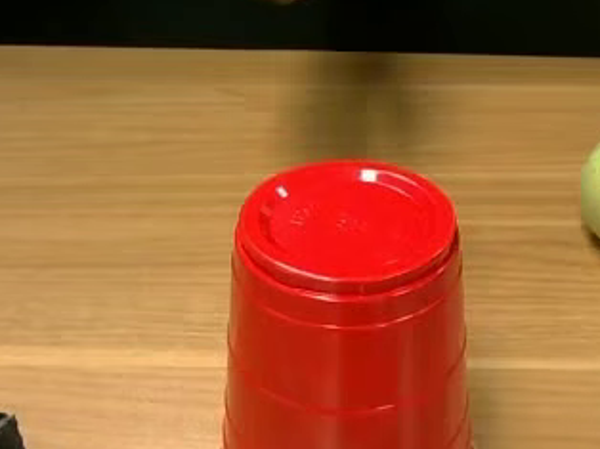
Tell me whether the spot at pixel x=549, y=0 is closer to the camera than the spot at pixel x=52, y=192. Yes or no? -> No.
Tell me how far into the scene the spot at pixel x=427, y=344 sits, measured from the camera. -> 8.3 inches.
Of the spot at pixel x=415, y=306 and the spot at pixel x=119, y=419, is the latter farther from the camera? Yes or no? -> Yes.
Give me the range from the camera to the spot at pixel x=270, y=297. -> 8.0 inches.
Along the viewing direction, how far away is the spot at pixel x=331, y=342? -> 8.1 inches.
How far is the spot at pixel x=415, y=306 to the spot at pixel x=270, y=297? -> 1.5 inches.
